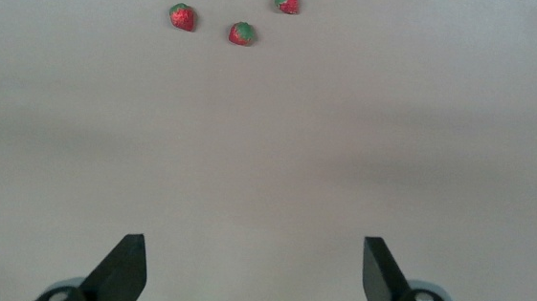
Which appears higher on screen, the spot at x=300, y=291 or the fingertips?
The fingertips.
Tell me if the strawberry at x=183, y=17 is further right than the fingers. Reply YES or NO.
NO.
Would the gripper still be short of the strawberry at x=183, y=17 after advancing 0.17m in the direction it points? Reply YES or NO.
YES.
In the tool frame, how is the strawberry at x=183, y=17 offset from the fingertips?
Left: 0.124m, then up: 0.147m, then forward: 0.371m.
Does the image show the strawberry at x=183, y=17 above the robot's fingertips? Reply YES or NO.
YES.
